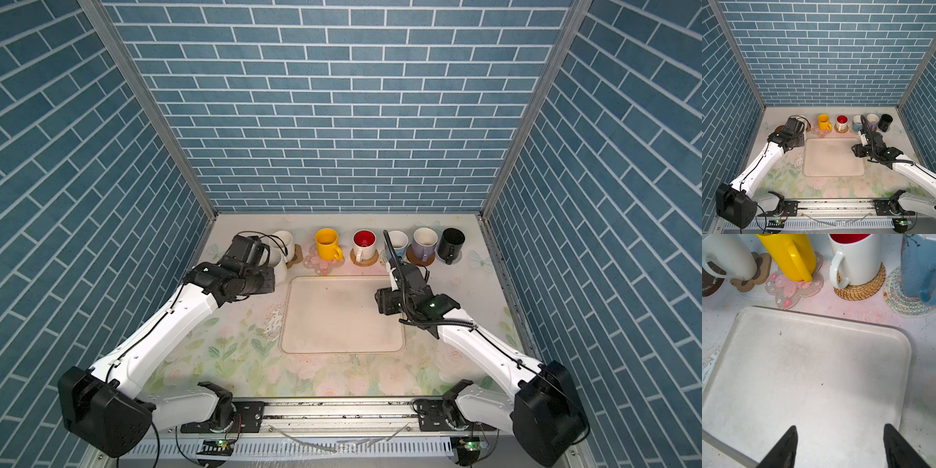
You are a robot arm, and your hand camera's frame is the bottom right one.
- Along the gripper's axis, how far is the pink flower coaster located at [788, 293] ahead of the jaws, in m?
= 0.275
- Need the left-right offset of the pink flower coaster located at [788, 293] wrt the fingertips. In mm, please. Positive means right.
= -119
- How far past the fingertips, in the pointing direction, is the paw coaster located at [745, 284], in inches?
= 12.9
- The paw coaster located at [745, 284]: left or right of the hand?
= left
